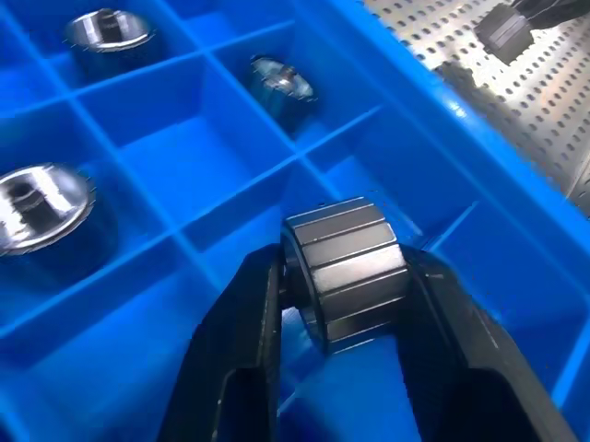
depth at the spot at (343, 310): 7.4 cm
closest between the metal roller located at (347, 272) and the spot at (161, 82): The metal roller located at (347, 272)
closest between the spot at (429, 267) and the spot at (522, 199): The spot at (429, 267)
